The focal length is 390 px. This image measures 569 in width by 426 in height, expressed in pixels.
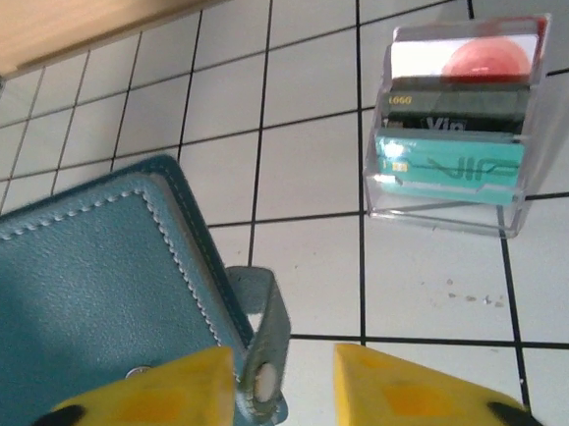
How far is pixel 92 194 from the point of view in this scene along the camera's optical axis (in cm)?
8.7

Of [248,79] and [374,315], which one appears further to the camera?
[248,79]

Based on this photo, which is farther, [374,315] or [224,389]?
[374,315]

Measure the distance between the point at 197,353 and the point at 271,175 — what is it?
294 millimetres

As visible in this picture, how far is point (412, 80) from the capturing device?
0.916ft

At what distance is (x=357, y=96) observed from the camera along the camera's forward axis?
1.192 feet

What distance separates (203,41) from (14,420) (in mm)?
462

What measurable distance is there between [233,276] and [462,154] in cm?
20.6

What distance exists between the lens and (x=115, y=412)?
2.44 inches

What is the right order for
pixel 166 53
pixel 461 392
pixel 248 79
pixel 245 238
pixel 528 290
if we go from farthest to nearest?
pixel 166 53, pixel 248 79, pixel 245 238, pixel 528 290, pixel 461 392

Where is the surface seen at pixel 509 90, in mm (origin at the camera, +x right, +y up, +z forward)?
(141, 77, 248)

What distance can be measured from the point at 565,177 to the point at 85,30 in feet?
2.109

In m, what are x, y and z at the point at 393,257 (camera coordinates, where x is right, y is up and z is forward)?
(0.084, -0.034, 0.299)

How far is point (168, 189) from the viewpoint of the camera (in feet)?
0.309

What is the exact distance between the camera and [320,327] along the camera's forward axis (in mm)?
302

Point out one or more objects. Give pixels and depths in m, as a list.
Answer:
- stitched panel [78,297]: 0.093 m
- tray [458,131]: 0.257 m

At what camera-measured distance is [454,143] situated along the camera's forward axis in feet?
0.837

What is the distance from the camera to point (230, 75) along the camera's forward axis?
438mm
